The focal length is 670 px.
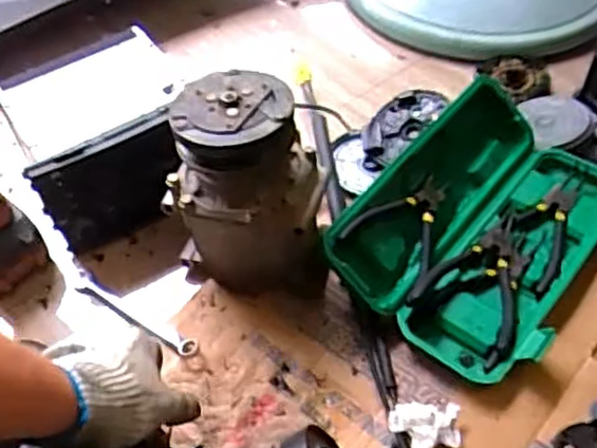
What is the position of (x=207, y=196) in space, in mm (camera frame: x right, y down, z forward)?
(-82, -25, 602)

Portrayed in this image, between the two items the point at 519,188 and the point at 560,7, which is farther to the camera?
the point at 560,7

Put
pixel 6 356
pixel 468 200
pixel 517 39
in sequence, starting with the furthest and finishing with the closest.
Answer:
pixel 517 39
pixel 468 200
pixel 6 356

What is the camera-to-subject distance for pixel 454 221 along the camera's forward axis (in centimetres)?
70.7

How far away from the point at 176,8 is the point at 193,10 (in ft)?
0.090

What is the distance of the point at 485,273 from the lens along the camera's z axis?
67.6 centimetres

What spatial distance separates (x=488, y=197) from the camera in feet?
2.405

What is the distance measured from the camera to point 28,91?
0.745 m

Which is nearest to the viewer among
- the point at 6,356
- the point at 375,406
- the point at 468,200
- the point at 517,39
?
the point at 6,356

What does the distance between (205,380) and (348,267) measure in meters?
0.169

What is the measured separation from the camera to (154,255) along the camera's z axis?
71.8 centimetres

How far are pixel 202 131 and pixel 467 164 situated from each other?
324mm

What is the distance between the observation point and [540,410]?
595 millimetres

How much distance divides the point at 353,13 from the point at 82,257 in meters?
0.551

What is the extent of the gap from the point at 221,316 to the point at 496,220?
0.301 meters

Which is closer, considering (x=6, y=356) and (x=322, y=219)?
(x=6, y=356)

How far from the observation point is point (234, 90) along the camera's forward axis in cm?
57.8

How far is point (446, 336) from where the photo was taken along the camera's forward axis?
632 mm

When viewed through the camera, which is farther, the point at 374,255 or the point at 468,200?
the point at 468,200

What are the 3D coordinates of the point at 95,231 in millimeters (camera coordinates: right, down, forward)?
(-211, 8, 691)

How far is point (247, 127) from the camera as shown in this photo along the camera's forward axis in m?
0.552

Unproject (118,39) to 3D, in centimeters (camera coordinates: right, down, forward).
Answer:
(-20.8, -21.3, 77.8)
